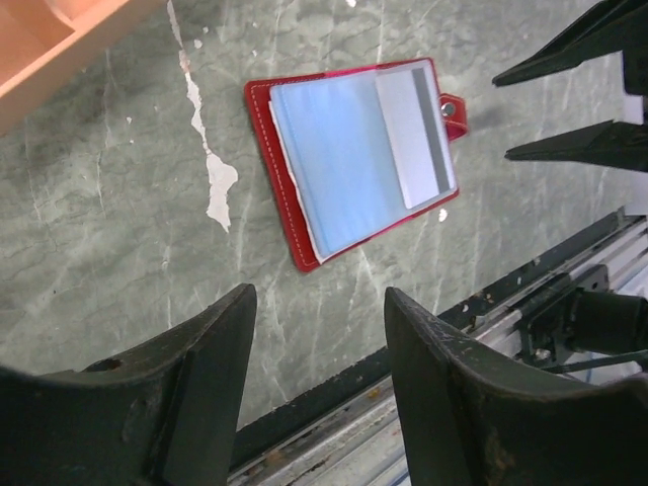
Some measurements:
Between the point at 174,414 and the point at 149,198, which is at greater depth?
=> the point at 149,198
Estimate the camera's range to the point at 499,35.
=> around 0.350 meters
Seen from the camera, which is farther off, the point at 356,278 or the point at 129,449?
=> the point at 356,278
how far away is the point at 581,137 from the camera in this shot
=> around 0.246 meters
